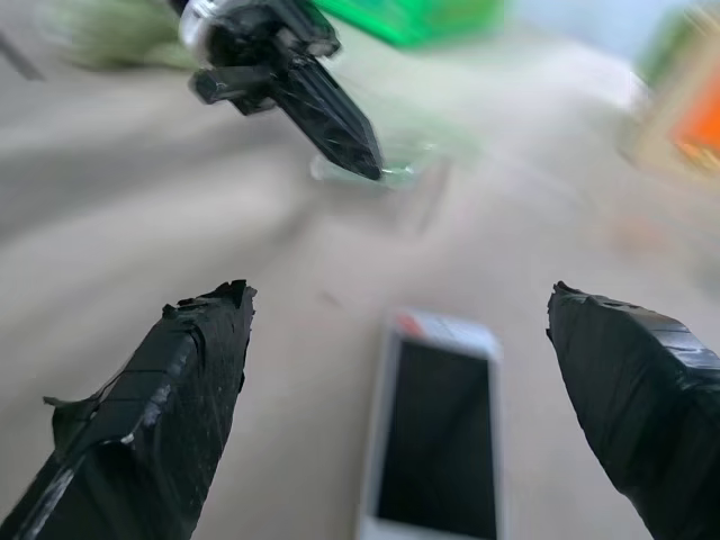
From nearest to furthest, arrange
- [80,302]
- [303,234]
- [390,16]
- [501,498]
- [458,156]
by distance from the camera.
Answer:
[501,498] < [80,302] < [303,234] < [458,156] < [390,16]

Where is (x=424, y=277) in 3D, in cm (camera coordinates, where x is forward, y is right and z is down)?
(23.9, 3.8, 0.4)

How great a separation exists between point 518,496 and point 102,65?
0.386m

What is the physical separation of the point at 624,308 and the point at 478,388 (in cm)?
12.8

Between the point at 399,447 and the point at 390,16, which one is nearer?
the point at 399,447

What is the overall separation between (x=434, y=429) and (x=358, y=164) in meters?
0.137

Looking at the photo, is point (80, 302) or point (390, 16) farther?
point (390, 16)

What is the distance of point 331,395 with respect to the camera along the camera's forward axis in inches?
7.41

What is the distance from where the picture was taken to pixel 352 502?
159 millimetres

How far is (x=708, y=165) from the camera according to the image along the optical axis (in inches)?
13.28

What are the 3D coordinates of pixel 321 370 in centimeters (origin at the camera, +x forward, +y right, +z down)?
(19.6, -1.5, 4.4)

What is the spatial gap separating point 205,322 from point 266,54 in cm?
19.7

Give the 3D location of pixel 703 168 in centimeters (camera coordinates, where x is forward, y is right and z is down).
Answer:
(33.9, 27.1, -7.9)

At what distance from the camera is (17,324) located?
0.191 meters

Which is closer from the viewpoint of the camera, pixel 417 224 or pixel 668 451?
pixel 668 451

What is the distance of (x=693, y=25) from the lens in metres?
0.300

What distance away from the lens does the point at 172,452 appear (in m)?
0.062

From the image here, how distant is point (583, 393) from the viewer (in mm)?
85

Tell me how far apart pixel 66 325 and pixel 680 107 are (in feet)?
1.367

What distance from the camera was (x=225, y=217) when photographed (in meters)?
0.255

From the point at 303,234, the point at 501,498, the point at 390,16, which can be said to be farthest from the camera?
the point at 390,16

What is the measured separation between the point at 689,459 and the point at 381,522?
120 mm

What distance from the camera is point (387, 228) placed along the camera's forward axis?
26.2cm
